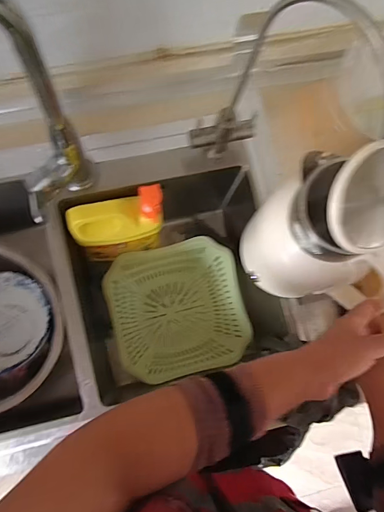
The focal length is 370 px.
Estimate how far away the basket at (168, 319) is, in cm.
75.0
